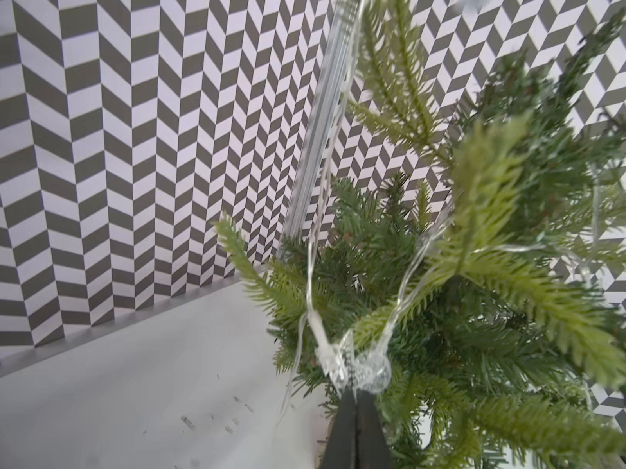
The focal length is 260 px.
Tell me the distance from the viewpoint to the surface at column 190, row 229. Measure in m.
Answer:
The surface at column 190, row 229 is at a depth of 0.410 m.
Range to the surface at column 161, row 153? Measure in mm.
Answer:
Along the camera's viewing axis, the surface at column 161, row 153 is 330 mm out.
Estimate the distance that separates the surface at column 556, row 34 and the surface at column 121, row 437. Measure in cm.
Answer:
A straight line from the surface at column 556, row 34 to the surface at column 121, row 437 would be 68.8 cm long.
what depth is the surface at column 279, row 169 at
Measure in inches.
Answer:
The distance between the lens and the surface at column 279, row 169 is 20.2 in.
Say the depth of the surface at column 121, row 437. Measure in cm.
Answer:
The depth of the surface at column 121, row 437 is 27.3 cm.
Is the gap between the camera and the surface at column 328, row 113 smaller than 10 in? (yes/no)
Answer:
No.
